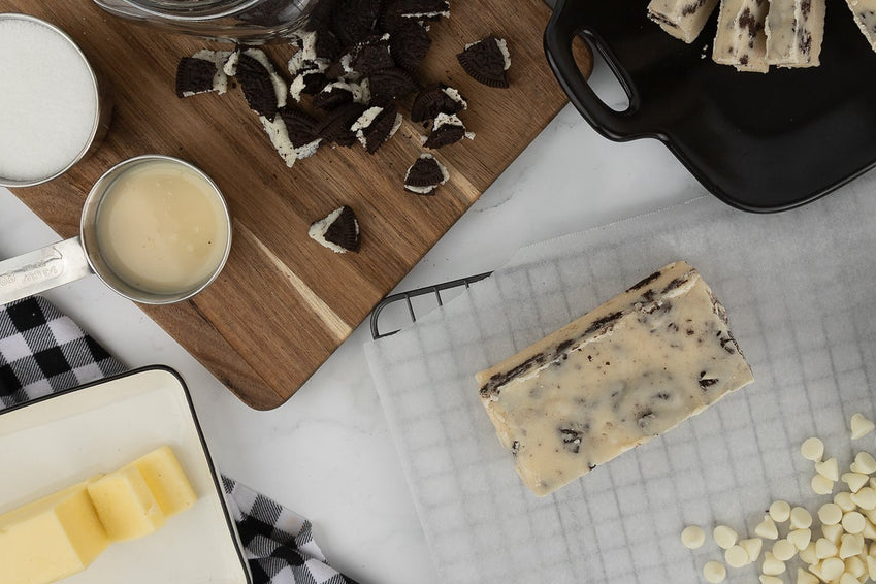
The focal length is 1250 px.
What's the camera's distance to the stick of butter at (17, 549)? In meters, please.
Approx. 0.481 meters

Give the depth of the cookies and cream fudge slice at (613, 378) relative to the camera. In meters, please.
Approx. 0.478 meters

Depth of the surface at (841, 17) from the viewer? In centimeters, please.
Approx. 47.2 centimeters

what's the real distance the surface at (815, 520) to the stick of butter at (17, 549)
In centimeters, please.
Approx. 31.7 centimeters

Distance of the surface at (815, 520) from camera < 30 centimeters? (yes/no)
No

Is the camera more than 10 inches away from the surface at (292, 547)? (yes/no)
Yes

